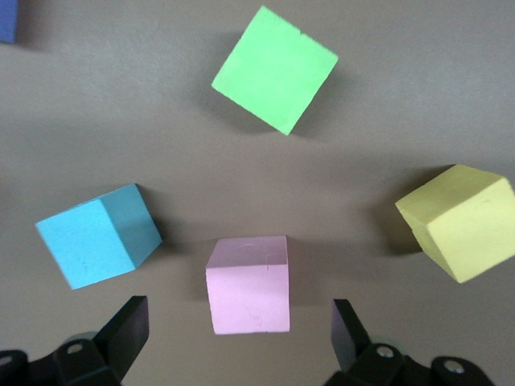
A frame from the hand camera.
A gripper closing on the pink block located at (x=248, y=285) needs an opening of about 2.5 inches.
The pink block located at (x=248, y=285) has a depth from the camera of 9.4 inches.
In this image, the depth of the light blue block located at (x=98, y=234) is roughly 9.2 inches.
